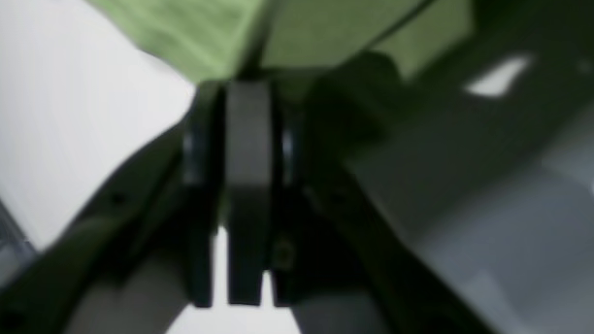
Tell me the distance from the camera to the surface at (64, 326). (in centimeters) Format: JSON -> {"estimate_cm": 6.1}
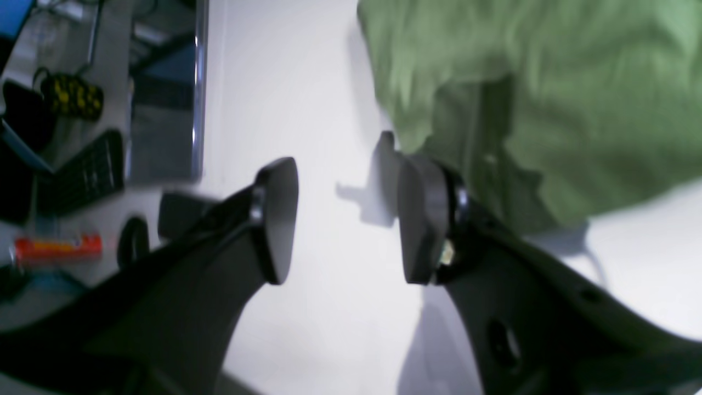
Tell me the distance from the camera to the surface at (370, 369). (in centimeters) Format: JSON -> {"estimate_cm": 27.0}
